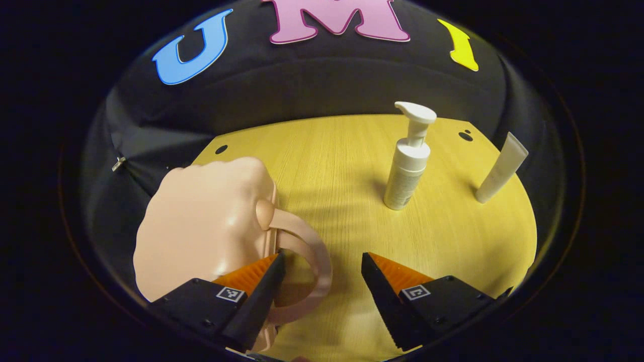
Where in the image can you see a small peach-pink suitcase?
(201, 226)

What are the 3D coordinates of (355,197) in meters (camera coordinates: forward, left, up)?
(0.282, -0.052, -0.027)

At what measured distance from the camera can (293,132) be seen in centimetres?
47.1

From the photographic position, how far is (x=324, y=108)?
1.552 feet

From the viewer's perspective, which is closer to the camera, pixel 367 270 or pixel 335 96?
pixel 367 270

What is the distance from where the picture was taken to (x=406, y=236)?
0.219 m

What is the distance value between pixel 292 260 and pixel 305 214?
0.302 feet

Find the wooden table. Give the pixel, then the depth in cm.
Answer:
[332, 151], 38.0 cm

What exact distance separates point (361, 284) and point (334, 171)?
243 mm

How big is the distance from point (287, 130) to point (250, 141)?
134 mm

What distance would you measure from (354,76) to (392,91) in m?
0.123

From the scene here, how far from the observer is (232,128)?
0.549m

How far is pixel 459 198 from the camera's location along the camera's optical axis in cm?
24.0

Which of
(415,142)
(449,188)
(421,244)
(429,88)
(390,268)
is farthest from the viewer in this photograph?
(429,88)

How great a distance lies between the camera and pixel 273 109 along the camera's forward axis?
0.472 metres

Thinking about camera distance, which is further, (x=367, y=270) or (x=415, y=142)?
(x=415, y=142)

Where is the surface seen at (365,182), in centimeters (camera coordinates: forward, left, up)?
(30.2, -7.4, 0.3)

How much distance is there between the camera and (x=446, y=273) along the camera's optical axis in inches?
6.14

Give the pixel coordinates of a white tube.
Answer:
[500, 168]

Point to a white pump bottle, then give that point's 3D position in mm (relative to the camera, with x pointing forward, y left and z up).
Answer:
[407,166], at (176, -97, 25)

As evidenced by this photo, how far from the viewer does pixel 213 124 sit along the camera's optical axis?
1.656 feet
